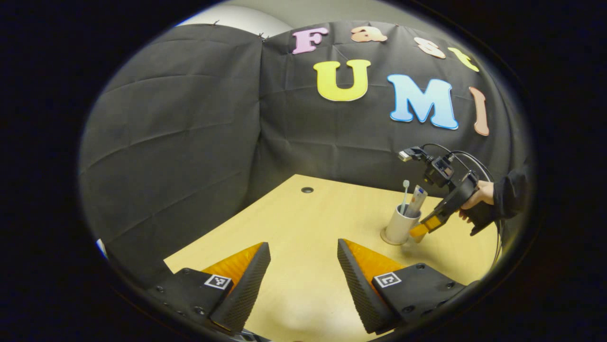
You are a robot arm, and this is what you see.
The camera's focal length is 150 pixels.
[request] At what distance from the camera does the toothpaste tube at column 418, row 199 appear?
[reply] The camera is 0.327 meters from the toothpaste tube at column 418, row 199.
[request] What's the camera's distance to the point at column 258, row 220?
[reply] It's about 0.522 meters away.
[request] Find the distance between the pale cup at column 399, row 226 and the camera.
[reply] About 0.361 meters.
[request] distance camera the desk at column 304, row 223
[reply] Looks like 0.511 meters.
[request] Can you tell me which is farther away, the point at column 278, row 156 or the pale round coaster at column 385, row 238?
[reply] The point at column 278, row 156, it's more distant.
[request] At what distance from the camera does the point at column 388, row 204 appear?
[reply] It's about 0.608 meters away.
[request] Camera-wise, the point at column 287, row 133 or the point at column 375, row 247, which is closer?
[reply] Should be the point at column 375, row 247.
